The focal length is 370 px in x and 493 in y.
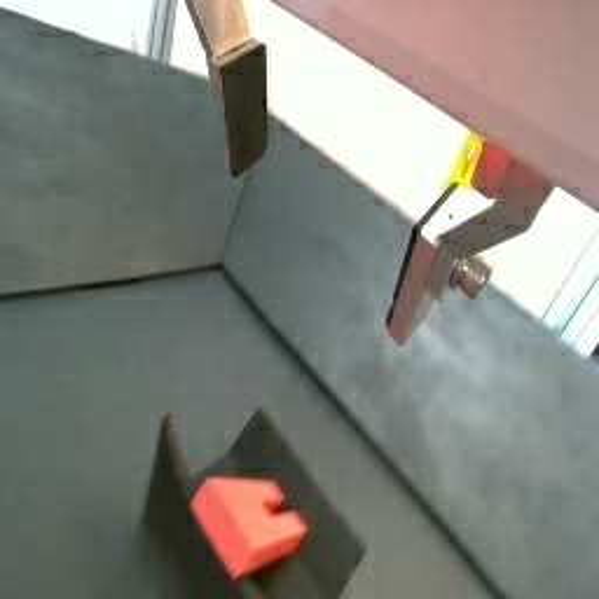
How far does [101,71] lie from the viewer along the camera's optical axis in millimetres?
409

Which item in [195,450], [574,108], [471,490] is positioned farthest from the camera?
[471,490]

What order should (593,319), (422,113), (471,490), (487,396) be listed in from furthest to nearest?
(422,113) → (593,319) → (487,396) → (471,490)

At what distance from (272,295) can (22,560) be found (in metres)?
0.319

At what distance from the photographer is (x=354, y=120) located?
58.7 cm

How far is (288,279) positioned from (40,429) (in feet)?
0.970

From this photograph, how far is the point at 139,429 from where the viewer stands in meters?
0.301

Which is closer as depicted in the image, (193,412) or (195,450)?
(195,450)

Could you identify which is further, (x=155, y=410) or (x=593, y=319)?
(x=593, y=319)

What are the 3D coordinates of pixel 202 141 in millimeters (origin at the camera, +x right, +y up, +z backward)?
(-124, 166, -505)

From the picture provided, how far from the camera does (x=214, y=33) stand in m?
0.132

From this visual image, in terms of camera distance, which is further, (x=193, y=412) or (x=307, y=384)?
(x=307, y=384)

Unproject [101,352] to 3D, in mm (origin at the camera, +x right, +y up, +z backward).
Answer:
(-178, -35, -339)

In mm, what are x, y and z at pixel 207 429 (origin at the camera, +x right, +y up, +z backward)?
(-77, -86, -329)

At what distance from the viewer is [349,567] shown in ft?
0.854

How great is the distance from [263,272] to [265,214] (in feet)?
0.244

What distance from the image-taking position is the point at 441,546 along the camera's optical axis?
342 millimetres

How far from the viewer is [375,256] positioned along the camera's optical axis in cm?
47.1

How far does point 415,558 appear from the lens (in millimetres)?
321

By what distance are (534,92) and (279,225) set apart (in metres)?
0.464

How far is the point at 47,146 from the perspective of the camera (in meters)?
0.363

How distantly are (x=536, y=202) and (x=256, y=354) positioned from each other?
0.365m

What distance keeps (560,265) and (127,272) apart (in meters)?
0.527
